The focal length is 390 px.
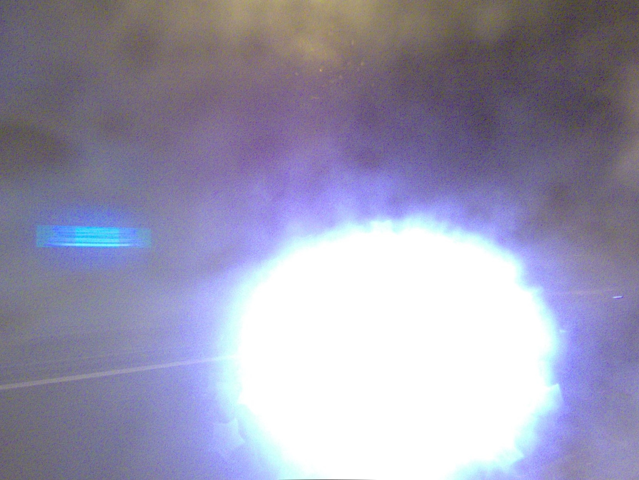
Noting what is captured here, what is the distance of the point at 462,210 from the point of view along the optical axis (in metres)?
9.65

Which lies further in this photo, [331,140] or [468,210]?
[468,210]

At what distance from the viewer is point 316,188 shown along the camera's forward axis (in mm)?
7612

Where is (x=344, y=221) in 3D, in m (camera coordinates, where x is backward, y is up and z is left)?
(-7.96, 0.36, -0.51)

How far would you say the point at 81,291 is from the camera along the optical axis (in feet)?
18.5

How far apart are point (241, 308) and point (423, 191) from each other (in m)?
4.84

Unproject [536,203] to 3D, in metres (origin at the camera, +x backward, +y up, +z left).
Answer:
(-10.95, 0.98, -6.15)

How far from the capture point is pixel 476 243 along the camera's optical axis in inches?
384

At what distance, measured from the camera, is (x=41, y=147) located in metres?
5.48

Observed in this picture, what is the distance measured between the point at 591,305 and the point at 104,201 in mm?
6634

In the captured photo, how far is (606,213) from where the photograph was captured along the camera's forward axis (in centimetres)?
1296

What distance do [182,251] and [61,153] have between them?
6.83 feet

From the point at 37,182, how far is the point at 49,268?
3.71 feet

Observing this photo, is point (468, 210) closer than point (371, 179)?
No

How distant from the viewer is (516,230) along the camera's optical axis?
34.6ft

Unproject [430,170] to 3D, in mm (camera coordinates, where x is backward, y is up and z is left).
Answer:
(-8941, 1521, -2545)

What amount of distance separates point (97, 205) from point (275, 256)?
2861mm

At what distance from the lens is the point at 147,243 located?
240 inches

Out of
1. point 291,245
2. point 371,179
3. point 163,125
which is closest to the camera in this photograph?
point 163,125

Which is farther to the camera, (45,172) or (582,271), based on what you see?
(45,172)

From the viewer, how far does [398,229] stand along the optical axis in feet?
28.1

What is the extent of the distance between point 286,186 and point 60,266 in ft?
11.9

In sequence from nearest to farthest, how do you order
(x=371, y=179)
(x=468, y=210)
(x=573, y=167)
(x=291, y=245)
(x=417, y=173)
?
(x=291, y=245), (x=371, y=179), (x=417, y=173), (x=468, y=210), (x=573, y=167)
